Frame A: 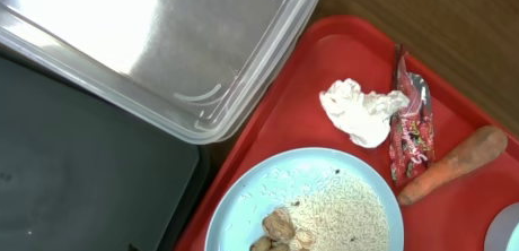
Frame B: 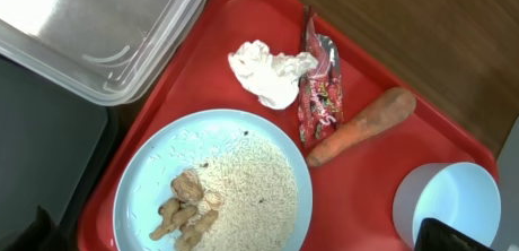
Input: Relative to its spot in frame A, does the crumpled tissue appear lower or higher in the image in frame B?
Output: higher
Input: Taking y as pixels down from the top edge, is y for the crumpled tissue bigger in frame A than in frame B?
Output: yes
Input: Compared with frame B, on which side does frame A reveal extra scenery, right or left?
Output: left
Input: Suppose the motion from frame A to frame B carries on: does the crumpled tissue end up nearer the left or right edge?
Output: left
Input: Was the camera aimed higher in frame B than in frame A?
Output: no
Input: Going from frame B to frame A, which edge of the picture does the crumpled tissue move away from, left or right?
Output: left
